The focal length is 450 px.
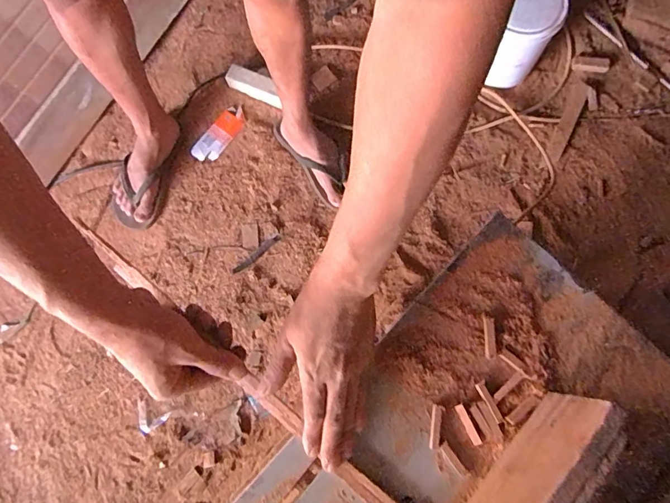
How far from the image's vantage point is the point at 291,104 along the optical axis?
3.001 ft

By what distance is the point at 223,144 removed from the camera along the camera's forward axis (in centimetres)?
105.7

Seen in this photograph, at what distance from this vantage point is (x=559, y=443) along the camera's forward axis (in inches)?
14.52

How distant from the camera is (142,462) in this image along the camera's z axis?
36.71 inches

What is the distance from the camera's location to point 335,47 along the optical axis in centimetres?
112.9

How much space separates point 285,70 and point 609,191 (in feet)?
2.56

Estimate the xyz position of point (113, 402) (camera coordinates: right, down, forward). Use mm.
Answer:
(-474, 321, 957)

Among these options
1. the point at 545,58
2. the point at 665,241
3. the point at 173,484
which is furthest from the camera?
the point at 545,58

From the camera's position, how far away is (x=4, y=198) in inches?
13.23

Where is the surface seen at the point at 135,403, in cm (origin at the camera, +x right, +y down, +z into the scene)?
(-42.4, 32.2, 95.2)

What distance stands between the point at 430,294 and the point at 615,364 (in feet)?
0.66

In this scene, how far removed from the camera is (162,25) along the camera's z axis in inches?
43.78

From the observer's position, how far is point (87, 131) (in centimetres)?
106.0

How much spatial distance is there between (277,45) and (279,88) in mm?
110

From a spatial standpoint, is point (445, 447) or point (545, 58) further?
point (545, 58)

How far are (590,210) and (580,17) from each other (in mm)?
549

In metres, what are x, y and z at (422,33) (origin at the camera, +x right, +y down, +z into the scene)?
(0.050, -0.125, 0.256)

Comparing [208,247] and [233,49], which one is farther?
[233,49]

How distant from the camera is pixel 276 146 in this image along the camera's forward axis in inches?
41.72

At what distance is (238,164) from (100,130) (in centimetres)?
34.4

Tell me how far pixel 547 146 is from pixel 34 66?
3.812ft

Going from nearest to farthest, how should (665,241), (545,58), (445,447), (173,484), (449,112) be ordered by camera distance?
(449,112), (445,447), (173,484), (665,241), (545,58)

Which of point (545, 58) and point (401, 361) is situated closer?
point (401, 361)
